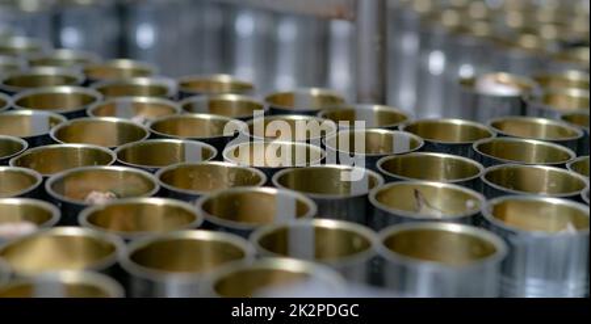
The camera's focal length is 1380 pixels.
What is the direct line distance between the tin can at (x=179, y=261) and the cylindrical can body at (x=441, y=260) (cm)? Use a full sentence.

The 3D distance between the tin can at (x=179, y=261) and the cylindrical can body at (x=441, y=260) comes to 16.3 cm.

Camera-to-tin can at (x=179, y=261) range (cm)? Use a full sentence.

The depth of the tin can at (x=179, y=261) is 83.5 cm.

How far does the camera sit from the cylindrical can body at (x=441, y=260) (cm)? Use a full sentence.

Looking through the camera, the cylindrical can body at (x=441, y=260) is about 85.6 cm away.

